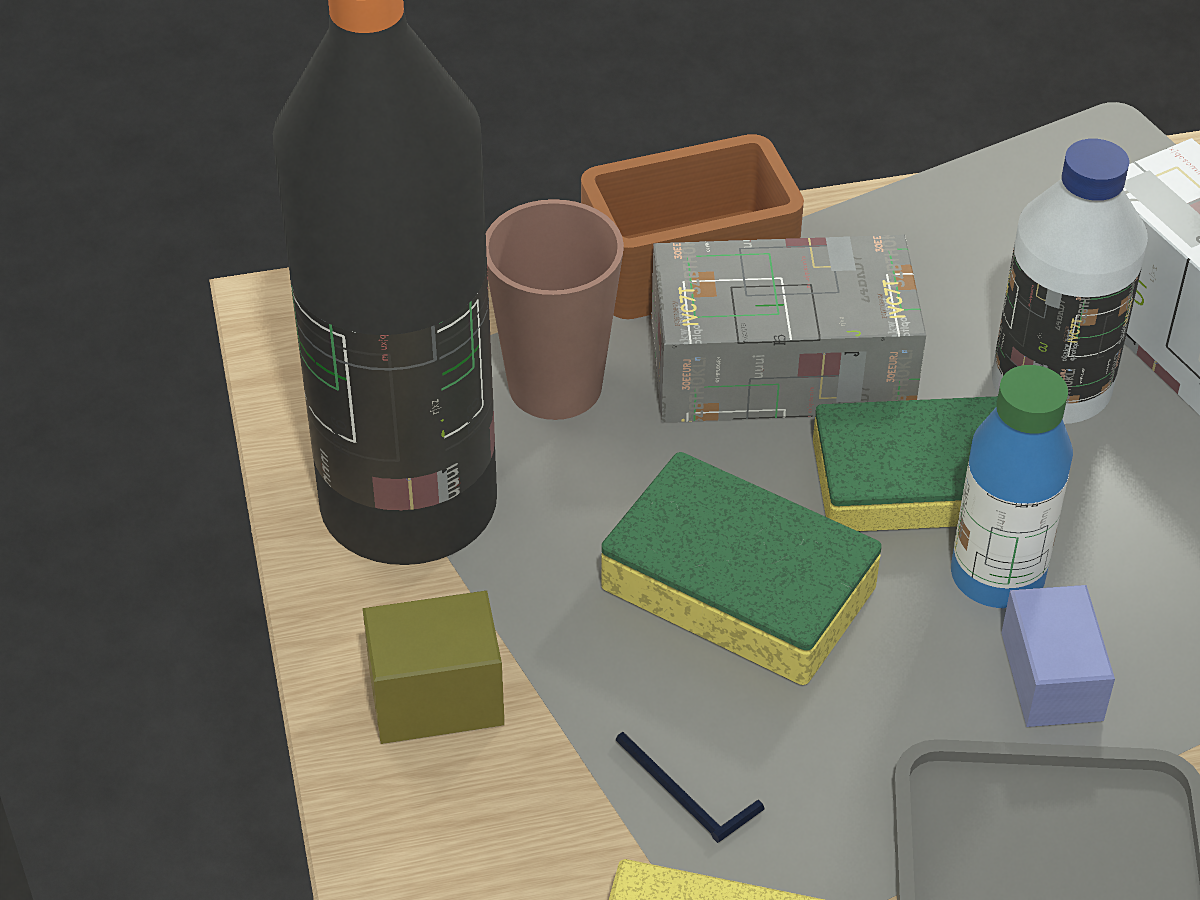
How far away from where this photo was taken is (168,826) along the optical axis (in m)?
1.995

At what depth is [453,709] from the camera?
106.0cm

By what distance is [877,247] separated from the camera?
1.212m

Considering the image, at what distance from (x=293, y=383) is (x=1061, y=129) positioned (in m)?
0.472

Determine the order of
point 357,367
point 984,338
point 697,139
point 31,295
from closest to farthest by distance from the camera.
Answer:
point 357,367
point 984,338
point 31,295
point 697,139

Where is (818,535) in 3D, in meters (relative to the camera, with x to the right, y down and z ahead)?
(0.103, 0.040, 1.112)

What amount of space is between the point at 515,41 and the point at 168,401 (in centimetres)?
66.5

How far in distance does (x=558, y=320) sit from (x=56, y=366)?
1.330 metres

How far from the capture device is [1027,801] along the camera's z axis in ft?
3.431

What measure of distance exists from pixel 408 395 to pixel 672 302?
183 mm

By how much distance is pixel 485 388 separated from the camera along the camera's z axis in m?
1.095

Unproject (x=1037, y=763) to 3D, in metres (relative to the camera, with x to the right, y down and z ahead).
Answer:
(0.196, 0.140, 1.058)

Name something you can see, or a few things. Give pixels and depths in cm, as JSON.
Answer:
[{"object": "bottle", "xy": [1013, 489], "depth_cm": 106.4}, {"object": "block", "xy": [1057, 656], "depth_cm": 106.2}]

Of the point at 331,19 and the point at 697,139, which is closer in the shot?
the point at 331,19

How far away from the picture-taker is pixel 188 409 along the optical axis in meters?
2.327

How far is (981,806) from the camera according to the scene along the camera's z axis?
1.044m

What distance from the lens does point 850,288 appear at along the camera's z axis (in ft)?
3.909

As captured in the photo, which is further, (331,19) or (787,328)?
(787,328)
